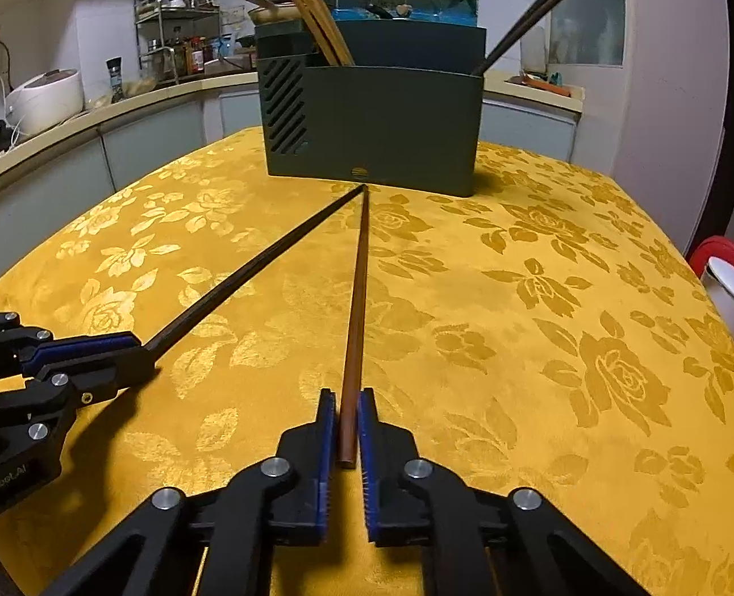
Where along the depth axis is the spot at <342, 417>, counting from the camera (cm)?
12.3 centimeters.

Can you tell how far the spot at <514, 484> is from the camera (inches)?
4.1 inches.

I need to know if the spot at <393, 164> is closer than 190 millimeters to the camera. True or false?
False.

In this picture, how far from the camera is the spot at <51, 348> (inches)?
3.9 inches.

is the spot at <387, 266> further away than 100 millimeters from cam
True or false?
True.

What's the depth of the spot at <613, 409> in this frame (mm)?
126 millimeters.

